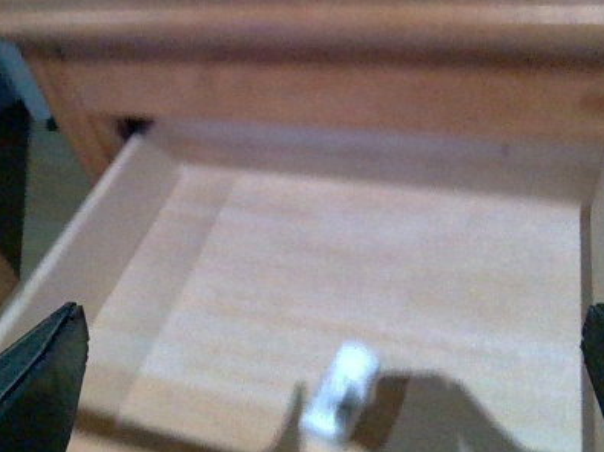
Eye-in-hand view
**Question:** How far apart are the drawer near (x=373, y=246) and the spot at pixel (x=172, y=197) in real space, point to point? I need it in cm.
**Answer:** Approximately 17.2 cm.

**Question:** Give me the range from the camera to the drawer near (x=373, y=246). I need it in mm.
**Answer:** It's 422 mm away.

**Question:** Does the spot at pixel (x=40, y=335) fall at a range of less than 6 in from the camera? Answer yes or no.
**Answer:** yes

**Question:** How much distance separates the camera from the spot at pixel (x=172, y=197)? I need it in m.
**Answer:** The depth is 0.489 m.

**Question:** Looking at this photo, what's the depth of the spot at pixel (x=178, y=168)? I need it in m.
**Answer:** It's 0.503 m away.

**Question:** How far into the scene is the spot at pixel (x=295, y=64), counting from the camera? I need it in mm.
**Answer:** Close to 346 mm.

